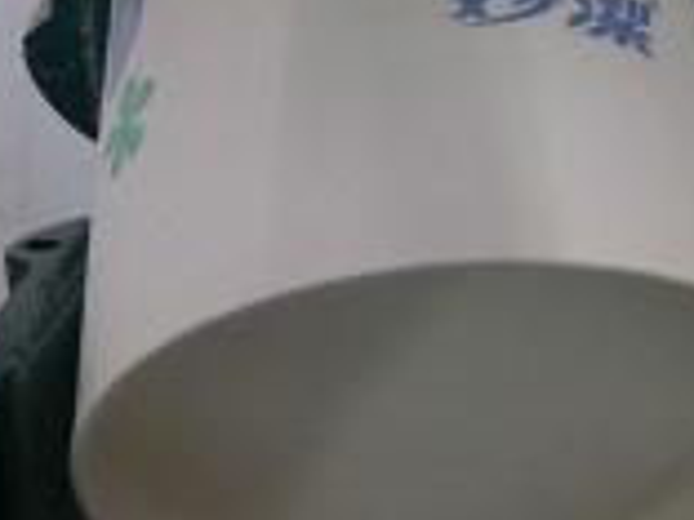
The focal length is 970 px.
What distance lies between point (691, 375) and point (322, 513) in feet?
0.11

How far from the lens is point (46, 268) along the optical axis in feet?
0.30

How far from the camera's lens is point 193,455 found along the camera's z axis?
2.95 inches

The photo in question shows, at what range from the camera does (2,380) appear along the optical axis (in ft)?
0.24

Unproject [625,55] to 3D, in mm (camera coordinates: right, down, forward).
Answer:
(19, -14, 67)

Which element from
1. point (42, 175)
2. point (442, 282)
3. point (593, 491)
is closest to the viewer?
point (442, 282)

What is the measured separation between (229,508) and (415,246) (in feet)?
0.12

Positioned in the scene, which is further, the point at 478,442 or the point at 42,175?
the point at 42,175

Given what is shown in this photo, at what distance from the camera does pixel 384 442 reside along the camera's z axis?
0.08m

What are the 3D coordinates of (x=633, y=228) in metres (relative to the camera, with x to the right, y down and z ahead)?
(0.018, -0.002, 0.061)

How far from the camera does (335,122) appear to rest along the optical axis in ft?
0.20

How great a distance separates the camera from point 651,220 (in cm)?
6.2

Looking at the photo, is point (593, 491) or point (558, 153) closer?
point (558, 153)

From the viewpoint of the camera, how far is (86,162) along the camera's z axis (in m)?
0.24

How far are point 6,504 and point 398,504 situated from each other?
0.106 ft

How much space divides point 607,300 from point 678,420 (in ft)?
0.06

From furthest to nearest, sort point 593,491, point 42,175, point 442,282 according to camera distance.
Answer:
point 42,175 > point 593,491 > point 442,282

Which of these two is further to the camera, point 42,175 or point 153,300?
point 42,175

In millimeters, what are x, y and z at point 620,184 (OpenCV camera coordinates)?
(17, -5, 62)

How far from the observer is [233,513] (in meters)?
0.08

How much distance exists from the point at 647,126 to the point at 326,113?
0.02m

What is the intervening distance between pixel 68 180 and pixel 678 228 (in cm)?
19.7

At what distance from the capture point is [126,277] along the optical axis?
67mm
